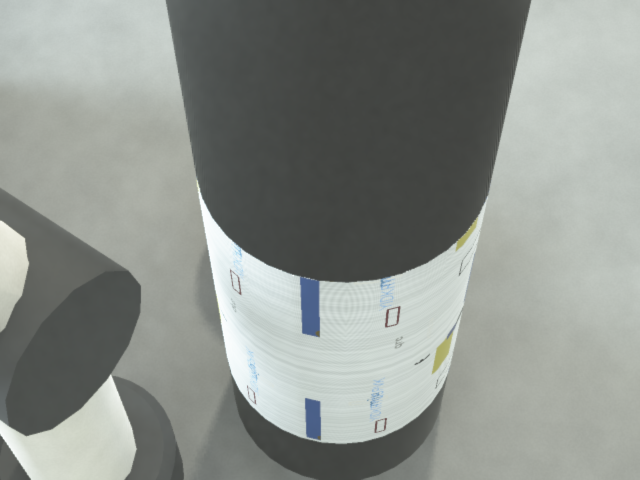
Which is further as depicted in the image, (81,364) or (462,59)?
(81,364)

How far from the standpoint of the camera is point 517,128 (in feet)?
1.686

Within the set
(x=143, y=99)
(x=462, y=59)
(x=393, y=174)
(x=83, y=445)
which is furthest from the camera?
(x=143, y=99)

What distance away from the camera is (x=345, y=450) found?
38.8cm

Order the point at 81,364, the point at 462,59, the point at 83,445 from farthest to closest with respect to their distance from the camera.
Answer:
the point at 83,445, the point at 81,364, the point at 462,59

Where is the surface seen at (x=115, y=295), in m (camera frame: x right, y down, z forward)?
(-0.056, 0.015, 0.284)

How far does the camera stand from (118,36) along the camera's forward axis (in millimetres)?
549

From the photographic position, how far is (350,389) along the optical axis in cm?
34.4

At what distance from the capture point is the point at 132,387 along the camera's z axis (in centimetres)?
40.2

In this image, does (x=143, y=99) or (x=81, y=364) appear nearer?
(x=81, y=364)

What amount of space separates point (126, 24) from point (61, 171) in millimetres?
100

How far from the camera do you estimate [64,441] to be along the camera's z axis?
0.329 meters

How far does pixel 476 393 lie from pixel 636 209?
0.124 metres

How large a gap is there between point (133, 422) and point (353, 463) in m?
0.085

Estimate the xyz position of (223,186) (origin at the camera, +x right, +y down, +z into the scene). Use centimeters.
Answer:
(-2.5, -1.4, 27.2)

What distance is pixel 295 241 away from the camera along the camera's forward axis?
10.73 inches

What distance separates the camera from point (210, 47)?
22.8cm

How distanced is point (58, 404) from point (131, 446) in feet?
0.313

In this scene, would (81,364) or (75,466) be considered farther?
(75,466)

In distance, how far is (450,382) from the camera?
0.439m

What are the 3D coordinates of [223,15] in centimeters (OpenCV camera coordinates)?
(-2.1, -4.8, 22.3)

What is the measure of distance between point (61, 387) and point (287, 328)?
0.069 m

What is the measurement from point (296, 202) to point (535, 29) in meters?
0.332
